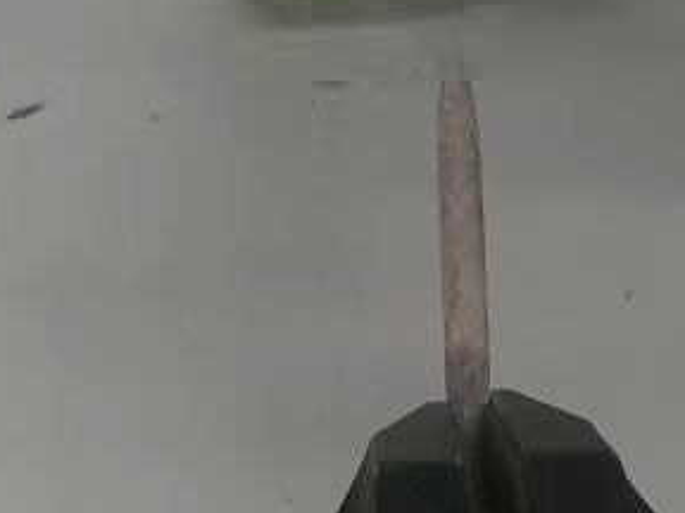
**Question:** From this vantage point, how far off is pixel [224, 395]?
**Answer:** 15.9 cm

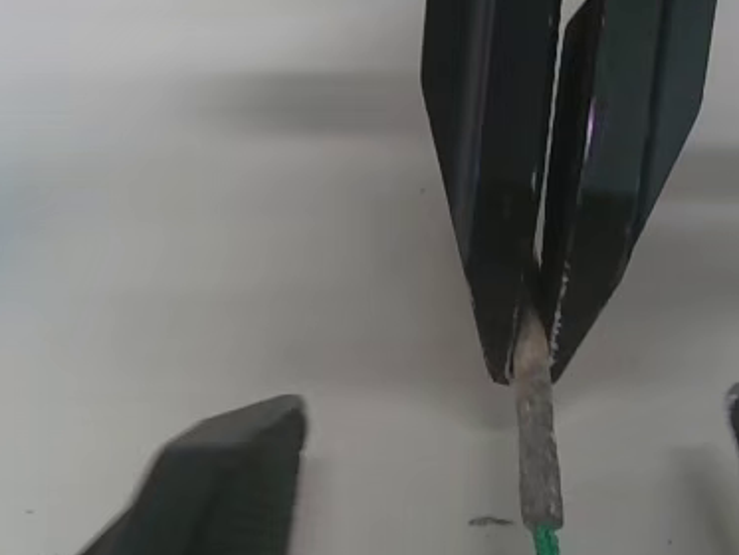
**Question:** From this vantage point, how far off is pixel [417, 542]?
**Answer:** 10.7 cm

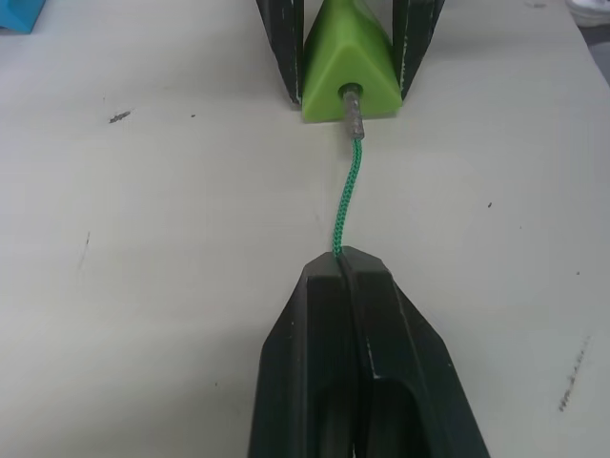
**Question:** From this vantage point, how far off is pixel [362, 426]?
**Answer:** 6.0 cm

